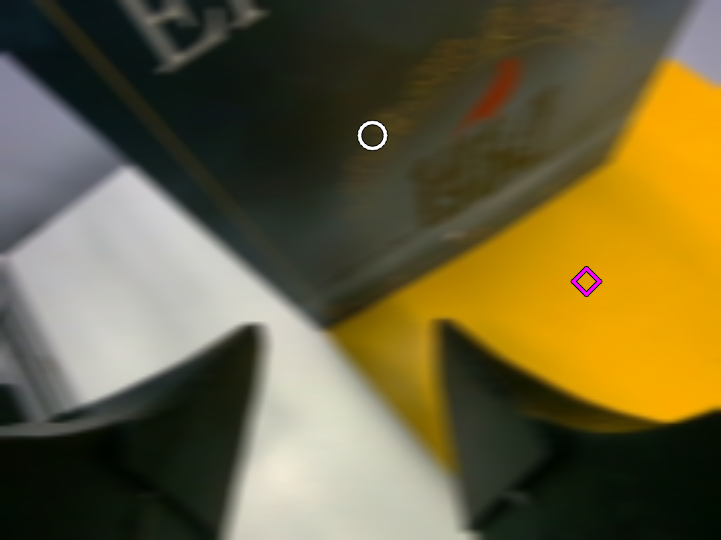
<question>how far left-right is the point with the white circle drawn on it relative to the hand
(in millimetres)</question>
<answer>right: 7 mm</answer>
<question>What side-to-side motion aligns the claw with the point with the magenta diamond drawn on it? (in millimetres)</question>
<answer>right: 98 mm</answer>
